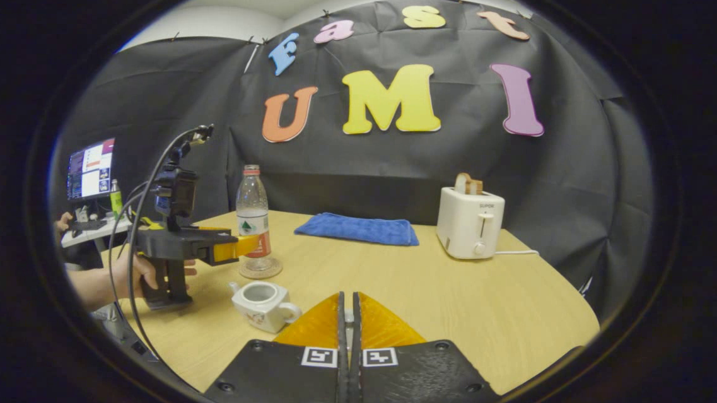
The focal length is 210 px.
1. Measure how far pixel (x=357, y=69) and pixel (x=388, y=164) are from each other.
Options: 0.264 m | 0.493 m | 0.076 m | 0.142 m
0.493 m
2. From the camera, how far is pixel (x=388, y=164)?
Options: 0.665 m | 0.227 m | 0.464 m | 0.325 m
0.665 m
3. How far away from the viewer does pixel (x=357, y=69) sit?
Options: 2.232 m | 0.363 m | 0.665 m | 1.219 m
0.665 m
